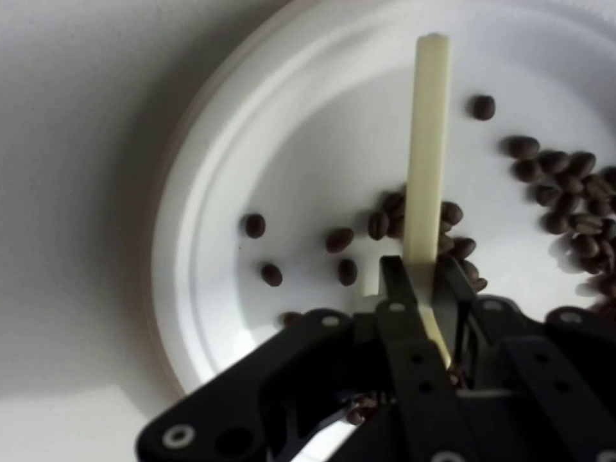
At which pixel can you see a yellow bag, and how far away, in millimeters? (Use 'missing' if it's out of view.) missing
Give a pixel on a white plate, and its distance along the optical axis in millimeters. (Use 'missing' if it's out of view.) (190, 193), 159 mm
depth from camera for pixel (547, 166)
[millimeters] Depth: 173 mm.
